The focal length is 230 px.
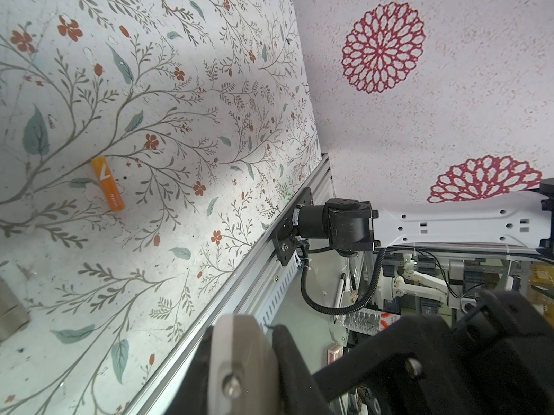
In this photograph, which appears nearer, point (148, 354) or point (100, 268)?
point (100, 268)

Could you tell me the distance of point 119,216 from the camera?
187mm

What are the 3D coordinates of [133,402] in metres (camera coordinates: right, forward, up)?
(-0.127, 0.192, -0.162)

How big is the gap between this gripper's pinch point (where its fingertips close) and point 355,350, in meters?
0.06

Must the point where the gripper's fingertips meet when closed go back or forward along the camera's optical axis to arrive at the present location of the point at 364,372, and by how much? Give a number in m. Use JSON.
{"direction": "forward", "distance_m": 0.023}

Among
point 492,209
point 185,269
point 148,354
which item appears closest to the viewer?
point 148,354

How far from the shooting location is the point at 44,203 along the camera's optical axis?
0.465 feet

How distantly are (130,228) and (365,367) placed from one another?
198mm

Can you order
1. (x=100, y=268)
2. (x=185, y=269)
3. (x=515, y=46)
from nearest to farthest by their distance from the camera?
1. (x=100, y=268)
2. (x=185, y=269)
3. (x=515, y=46)

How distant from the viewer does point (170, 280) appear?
230 mm

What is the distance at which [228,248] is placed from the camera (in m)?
0.31

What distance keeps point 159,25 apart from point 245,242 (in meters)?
0.27

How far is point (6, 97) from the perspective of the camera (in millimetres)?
126

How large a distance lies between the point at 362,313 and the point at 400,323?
2.282 ft

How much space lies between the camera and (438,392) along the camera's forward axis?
10.8cm

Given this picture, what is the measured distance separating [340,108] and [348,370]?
0.69 m

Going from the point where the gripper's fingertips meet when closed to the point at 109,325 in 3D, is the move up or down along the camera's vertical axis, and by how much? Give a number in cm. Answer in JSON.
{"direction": "down", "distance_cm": 4.2}

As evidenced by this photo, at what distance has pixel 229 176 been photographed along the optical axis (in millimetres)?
321

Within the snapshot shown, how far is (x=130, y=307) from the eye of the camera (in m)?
0.19

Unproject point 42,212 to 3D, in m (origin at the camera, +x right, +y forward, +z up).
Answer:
(-0.162, 0.141, -0.003)

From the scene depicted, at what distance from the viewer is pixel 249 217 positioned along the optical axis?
0.36 m

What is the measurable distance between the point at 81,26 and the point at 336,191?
0.71m

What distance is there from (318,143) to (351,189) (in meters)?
0.19

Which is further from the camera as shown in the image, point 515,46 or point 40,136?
point 515,46

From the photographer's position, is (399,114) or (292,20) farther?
(399,114)

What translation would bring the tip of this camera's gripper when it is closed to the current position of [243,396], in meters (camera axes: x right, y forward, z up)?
(0.004, -0.028, 0.000)

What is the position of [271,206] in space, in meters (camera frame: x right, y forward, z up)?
(-0.014, 0.424, 0.001)
